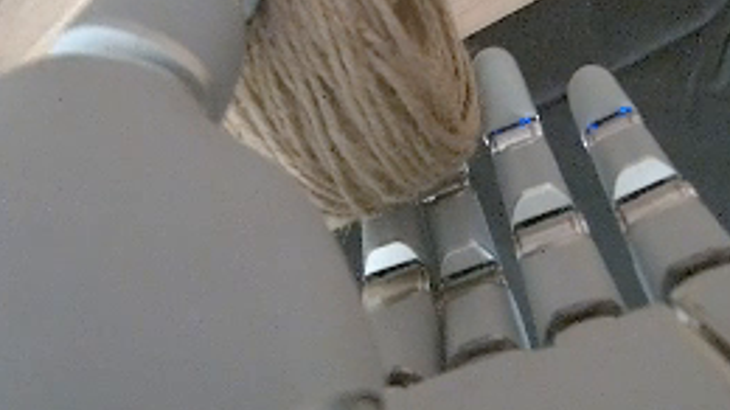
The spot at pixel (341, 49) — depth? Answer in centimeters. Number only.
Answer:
11.6
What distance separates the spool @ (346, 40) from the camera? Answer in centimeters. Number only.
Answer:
11.5
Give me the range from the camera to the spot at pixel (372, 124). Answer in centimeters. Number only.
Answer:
11.9
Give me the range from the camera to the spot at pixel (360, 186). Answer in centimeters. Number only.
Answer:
12.5
